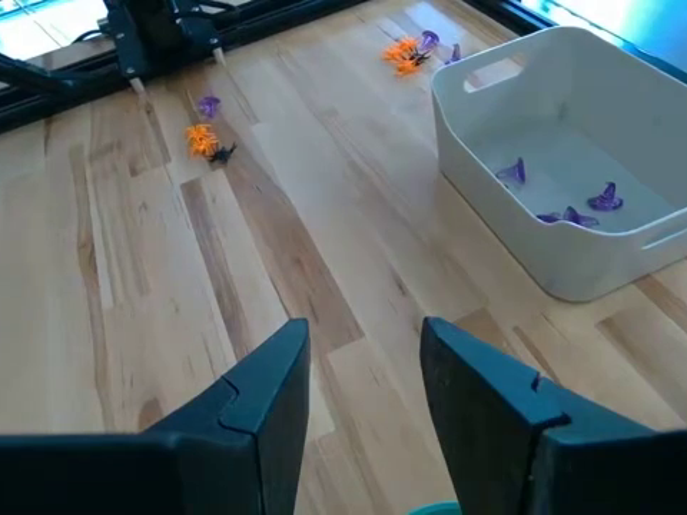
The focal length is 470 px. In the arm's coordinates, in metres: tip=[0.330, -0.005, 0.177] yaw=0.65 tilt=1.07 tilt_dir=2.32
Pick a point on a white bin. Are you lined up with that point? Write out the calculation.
White bin: pixel (600, 120)
Going straight down, the gripper lands at: (408, 511)
Offset right in the image ≈ 0.186 m
Offset up in the image ≈ 0.272 m
Image right, in the arm's axes = (cos(yaw), sin(yaw)) = (cos(0.65), sin(0.65)) = (0.796, 0.605)
Image up, in the arm's axes = (-sin(yaw), cos(yaw)) = (-0.605, 0.796)
Move = offset right × image right + offset up × image up = 0.186 × (0.796, 0.605) + 0.272 × (-0.605, 0.796) = (-0.017, 0.329) m
Target = tip + move = (0.330, -0.005) + (-0.017, 0.329) = (0.313, 0.324) m
Length of the move = √((-0.017)² + 0.329²) = 0.329 m
Lined up (within 0.02 m)? 0.329 ≥ 0.02, so no
